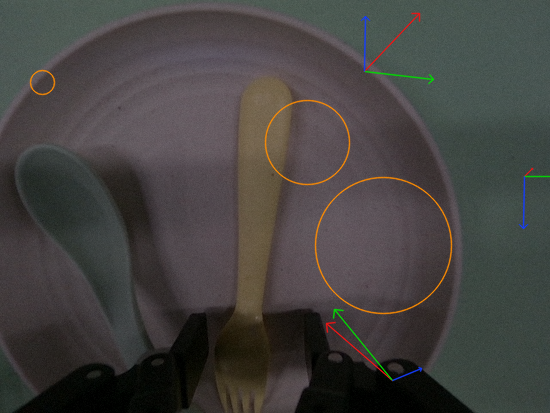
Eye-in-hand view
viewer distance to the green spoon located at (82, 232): 14 centimetres
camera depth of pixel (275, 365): 16 centimetres
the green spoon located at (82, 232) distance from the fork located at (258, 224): 8 centimetres
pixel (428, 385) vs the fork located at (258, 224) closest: pixel (428, 385)
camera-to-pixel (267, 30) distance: 12 centimetres
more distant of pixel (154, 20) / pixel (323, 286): pixel (323, 286)
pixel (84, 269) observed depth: 14 centimetres
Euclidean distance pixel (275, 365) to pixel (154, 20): 16 centimetres
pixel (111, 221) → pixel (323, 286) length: 10 centimetres
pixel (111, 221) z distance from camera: 14 centimetres
